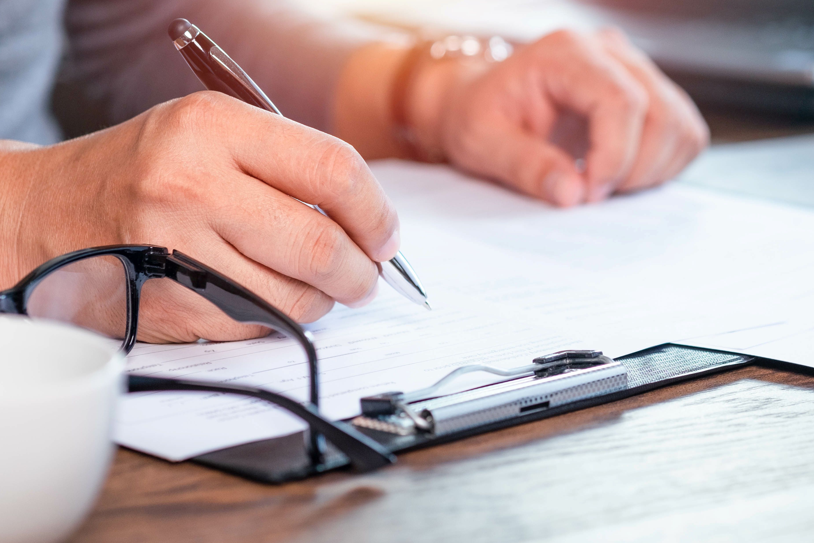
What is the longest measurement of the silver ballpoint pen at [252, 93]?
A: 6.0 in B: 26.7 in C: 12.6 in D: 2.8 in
A: 6.0 in
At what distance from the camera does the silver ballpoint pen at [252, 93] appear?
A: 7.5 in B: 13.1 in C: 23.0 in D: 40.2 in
C: 23.0 in
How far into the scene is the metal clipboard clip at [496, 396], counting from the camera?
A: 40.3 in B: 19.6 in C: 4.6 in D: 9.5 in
B: 19.6 in
